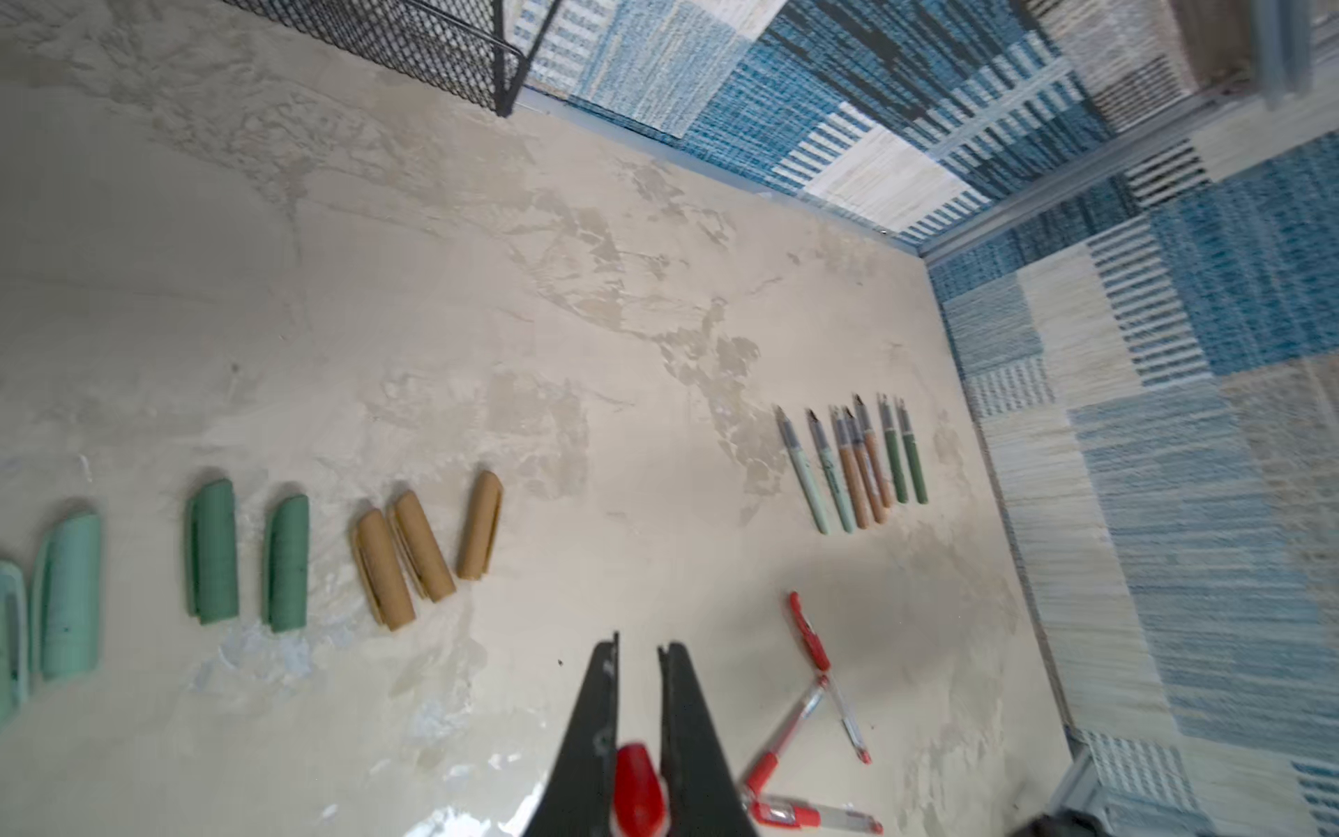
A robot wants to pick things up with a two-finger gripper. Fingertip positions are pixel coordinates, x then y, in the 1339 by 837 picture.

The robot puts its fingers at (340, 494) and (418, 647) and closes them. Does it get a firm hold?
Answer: Yes

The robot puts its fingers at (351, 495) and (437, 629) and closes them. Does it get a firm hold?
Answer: Yes

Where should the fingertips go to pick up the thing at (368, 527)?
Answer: [[376, 492], [430, 624]]

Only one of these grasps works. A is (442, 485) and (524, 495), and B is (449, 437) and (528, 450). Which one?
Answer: A

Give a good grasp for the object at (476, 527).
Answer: [[451, 513], [513, 515]]

